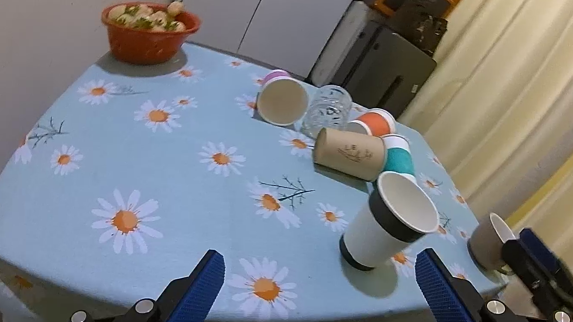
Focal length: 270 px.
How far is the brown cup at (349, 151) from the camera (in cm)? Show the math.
True size ≈ 5.6 cm
Edge pixels: (344, 172), (355, 133)
Size in the image = √((355 - 344)² + (172 - 133)²) = 41 px
Distance = focal length × true size / size in the image = 270 × 5.6 / 41 = 36.9 cm
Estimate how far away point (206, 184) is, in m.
0.249
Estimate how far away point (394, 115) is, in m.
1.443
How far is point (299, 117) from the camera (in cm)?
39.3
